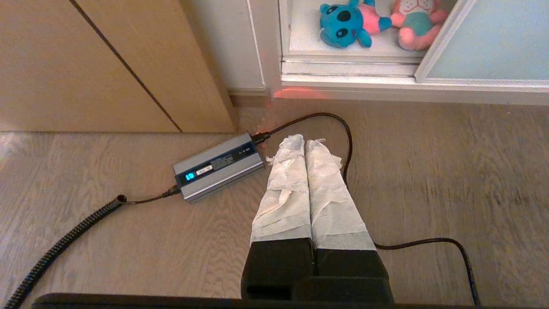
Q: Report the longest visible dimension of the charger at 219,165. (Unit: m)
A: 0.230 metres
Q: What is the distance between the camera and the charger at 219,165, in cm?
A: 75.0 centimetres
